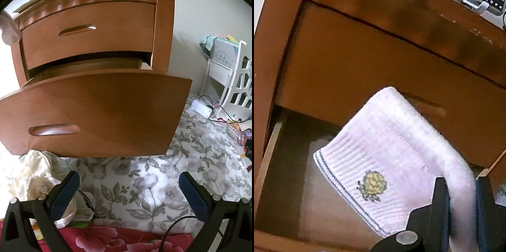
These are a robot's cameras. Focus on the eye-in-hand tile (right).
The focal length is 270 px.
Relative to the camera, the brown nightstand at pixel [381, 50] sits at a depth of 32 cm.
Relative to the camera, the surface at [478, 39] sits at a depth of 31 cm.
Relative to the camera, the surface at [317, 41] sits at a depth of 31 cm.
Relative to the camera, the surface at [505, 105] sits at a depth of 38 cm.
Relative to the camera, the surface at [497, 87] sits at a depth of 36 cm.
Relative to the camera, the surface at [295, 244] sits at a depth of 23 cm.
